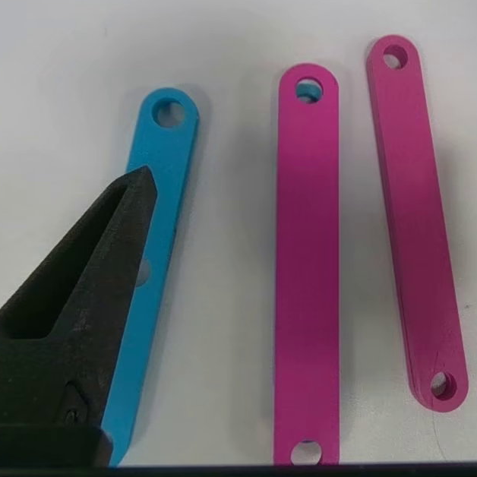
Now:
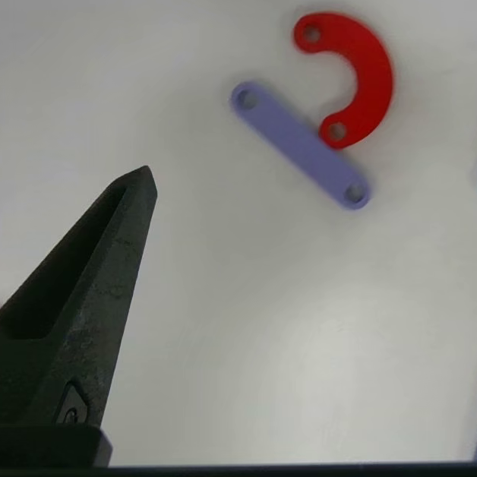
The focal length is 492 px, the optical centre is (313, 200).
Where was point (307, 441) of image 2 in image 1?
out of view
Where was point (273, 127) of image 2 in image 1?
out of view
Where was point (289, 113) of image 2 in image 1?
out of view
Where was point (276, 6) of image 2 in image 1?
out of view
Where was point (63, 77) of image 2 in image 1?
out of view
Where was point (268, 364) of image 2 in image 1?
out of view
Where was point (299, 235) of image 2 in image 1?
out of view
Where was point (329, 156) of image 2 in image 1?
out of view
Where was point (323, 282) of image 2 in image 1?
out of view
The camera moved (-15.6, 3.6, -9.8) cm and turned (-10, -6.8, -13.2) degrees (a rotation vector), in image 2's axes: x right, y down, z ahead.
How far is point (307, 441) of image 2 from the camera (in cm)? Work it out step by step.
In image 1: out of view, so can't triangulate
Depth ≈ 26.4 cm
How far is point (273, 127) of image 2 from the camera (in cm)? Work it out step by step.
In image 1: out of view, so can't triangulate
Depth ≈ 24.6 cm
